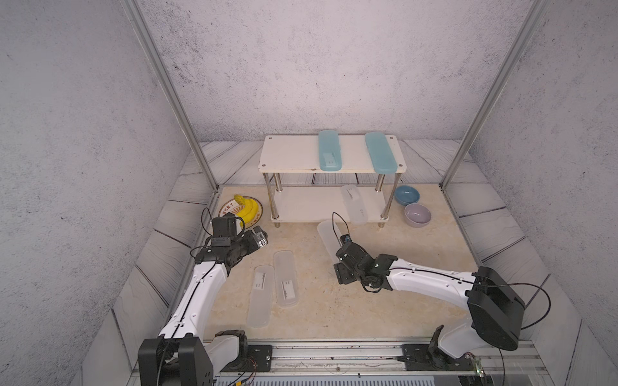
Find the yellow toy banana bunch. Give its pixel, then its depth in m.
(248, 210), 1.065 m
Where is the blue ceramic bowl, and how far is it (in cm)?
(405, 195), 116.9 cm
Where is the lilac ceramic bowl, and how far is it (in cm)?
(416, 215), 108.1 cm
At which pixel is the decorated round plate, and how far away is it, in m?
(230, 206), 1.145 m
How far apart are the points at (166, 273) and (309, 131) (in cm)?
78.2
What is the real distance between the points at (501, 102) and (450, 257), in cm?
61.2
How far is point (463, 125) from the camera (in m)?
1.02
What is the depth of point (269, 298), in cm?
86.6
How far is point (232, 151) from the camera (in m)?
1.12
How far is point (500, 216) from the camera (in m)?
0.91
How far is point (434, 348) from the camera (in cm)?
64.9
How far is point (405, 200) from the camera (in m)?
1.14
